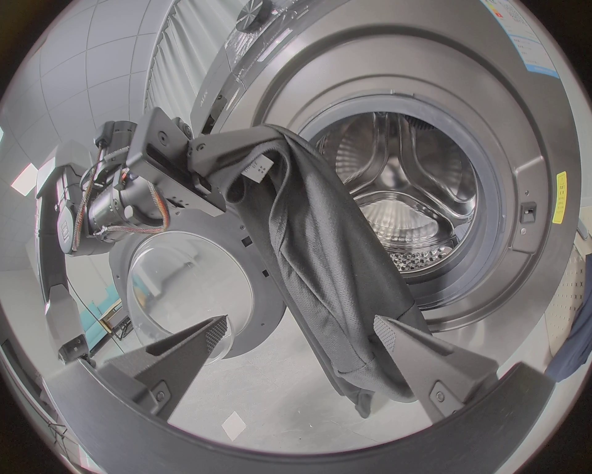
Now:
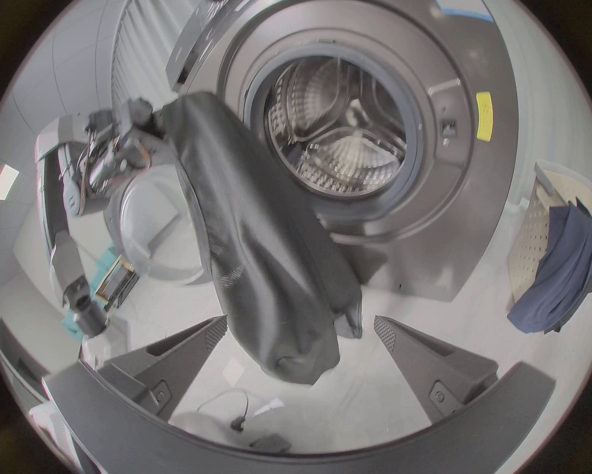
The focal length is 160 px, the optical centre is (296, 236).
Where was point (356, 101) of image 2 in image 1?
[395, 159]
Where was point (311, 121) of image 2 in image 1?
[343, 180]
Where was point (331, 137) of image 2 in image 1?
[366, 198]
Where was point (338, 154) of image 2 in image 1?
[372, 217]
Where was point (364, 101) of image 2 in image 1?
[404, 160]
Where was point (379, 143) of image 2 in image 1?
[418, 205]
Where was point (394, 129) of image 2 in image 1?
[435, 189]
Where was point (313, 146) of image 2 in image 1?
hidden
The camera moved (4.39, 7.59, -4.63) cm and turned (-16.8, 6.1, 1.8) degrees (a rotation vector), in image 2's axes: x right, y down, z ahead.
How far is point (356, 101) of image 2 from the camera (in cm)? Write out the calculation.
In image 1: (395, 159)
Lens distortion: too large to triangulate
Depth by eye: about 34.6 cm
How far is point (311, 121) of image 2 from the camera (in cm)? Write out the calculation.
In image 1: (343, 180)
Lens distortion: too large to triangulate
Depth by eye: about 47.4 cm
